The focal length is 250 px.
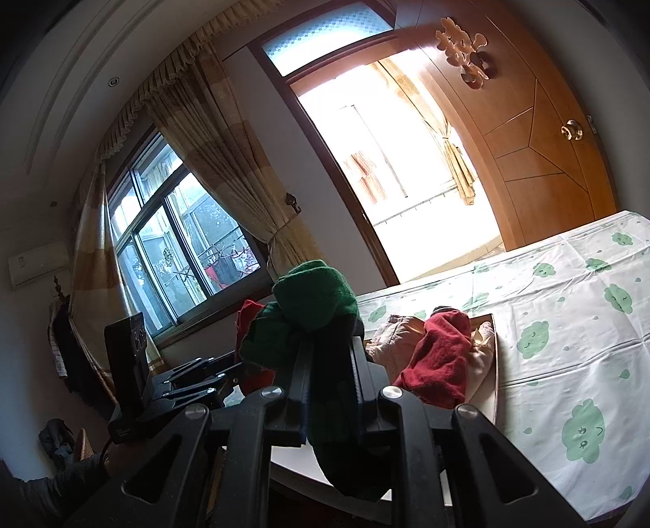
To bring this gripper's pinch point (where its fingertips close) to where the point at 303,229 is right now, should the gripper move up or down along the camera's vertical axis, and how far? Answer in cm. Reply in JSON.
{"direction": "up", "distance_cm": 32.6}

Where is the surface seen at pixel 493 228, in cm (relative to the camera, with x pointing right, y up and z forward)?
(205.1, 64.4, 259.1)

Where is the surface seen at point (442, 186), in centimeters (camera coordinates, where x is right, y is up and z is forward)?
(139.5, 113.8, 268.9)

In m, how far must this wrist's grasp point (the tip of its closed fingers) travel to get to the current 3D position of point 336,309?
0.022

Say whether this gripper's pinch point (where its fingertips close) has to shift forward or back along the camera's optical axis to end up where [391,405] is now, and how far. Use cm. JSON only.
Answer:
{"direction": "back", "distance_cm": 4.8}

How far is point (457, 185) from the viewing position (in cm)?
260.4

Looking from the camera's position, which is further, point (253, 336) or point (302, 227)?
point (302, 227)

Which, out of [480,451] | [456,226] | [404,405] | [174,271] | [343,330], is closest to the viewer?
[480,451]

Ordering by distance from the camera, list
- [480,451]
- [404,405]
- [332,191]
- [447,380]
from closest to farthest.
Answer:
[480,451] < [404,405] < [447,380] < [332,191]

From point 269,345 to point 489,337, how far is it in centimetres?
26.6

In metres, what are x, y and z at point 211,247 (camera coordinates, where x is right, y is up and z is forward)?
(-0.871, 0.247, 1.742)

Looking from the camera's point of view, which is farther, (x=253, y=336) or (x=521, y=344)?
(x=521, y=344)

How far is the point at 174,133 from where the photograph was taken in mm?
1282

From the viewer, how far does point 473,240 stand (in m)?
2.703

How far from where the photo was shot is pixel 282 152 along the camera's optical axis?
4.435 feet

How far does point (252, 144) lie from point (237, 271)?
0.896 metres

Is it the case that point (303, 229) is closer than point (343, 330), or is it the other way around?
point (343, 330)

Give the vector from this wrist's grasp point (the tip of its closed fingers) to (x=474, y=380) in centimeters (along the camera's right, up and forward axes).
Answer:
(16.6, -7.8, 10.5)

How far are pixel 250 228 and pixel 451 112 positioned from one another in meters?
1.445

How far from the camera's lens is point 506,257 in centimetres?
49.4

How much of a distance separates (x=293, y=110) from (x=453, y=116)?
0.987 metres

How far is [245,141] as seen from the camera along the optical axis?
128.9 cm

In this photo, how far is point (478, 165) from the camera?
4.134ft

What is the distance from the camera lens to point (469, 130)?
1.078 metres

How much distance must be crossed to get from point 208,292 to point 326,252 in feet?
3.337

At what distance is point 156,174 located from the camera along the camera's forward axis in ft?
5.573

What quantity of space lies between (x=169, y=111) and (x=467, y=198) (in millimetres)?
3123
